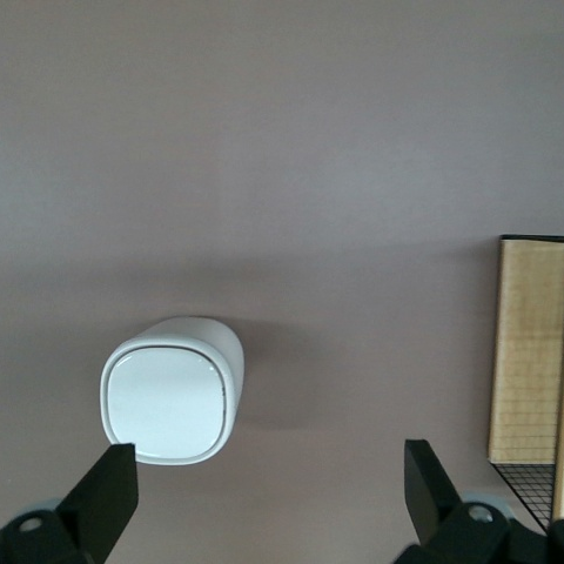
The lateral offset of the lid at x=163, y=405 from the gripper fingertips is 13.1 cm to the left.
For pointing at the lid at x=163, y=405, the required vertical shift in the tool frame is down.
